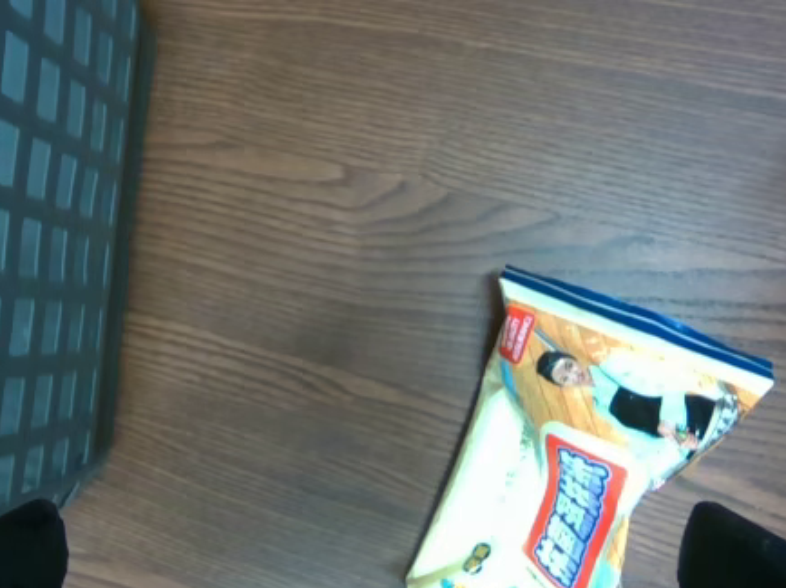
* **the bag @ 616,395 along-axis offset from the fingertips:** 177 millimeters
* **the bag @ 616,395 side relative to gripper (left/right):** Right
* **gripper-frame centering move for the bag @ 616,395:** Right 127 millimeters; down 87 millimeters
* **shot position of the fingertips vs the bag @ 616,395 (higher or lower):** Lower
